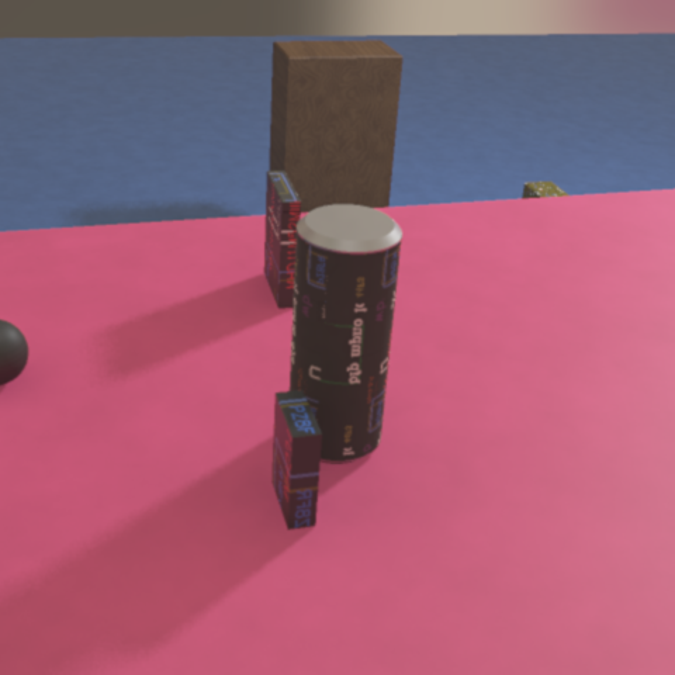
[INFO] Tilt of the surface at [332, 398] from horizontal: 90 deg
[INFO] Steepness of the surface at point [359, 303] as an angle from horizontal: 90 deg
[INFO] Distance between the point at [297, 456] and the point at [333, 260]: 9.5 cm
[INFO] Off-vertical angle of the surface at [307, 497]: 0 deg
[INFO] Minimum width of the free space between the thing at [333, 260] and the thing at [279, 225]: 13.0 cm
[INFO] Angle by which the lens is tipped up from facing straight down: 60 deg
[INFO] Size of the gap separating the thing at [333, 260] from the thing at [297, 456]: 1.6 cm
